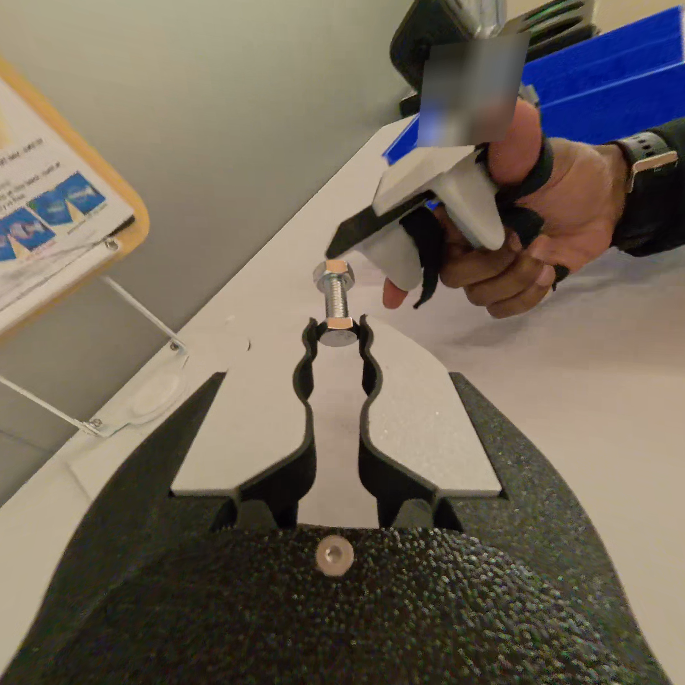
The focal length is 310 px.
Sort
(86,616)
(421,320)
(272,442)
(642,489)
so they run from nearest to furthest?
(86,616) → (272,442) → (642,489) → (421,320)

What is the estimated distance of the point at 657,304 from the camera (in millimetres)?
227

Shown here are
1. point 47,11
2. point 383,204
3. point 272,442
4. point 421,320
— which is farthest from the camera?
point 47,11

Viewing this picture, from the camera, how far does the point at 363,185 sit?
0.660 metres

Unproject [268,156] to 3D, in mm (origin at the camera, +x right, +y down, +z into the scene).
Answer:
(-155, -382, 637)

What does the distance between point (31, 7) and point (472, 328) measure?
60.0 cm

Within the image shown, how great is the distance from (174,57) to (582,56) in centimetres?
57.6

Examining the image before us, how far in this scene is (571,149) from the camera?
0.548 ft

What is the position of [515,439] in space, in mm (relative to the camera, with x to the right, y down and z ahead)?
(43, 24, 78)

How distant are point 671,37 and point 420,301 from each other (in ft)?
1.569

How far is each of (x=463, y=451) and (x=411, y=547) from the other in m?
0.029

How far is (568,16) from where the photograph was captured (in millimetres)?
949

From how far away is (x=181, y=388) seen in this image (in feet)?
1.199

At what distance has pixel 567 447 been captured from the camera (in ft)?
0.602

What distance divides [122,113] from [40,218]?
22.4cm

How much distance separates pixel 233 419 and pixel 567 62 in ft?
1.975

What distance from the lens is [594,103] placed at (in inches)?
11.25

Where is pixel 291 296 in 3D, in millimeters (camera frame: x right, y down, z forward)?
(-74, -65, 438)

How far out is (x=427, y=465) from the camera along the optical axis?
0.069 m

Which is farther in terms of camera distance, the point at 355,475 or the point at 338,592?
the point at 355,475

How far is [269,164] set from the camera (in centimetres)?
64.1

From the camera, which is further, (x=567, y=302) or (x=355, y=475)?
(x=567, y=302)

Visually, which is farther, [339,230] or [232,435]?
[339,230]
